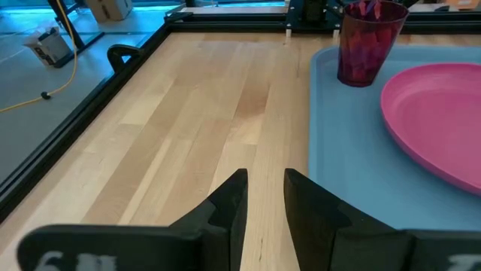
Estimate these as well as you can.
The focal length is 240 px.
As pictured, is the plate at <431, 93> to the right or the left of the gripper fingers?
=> Right
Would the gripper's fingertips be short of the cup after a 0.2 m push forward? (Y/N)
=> Y
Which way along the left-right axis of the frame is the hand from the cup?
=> Left
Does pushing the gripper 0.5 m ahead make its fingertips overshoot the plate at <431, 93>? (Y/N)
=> Y
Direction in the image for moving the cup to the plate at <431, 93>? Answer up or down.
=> Down
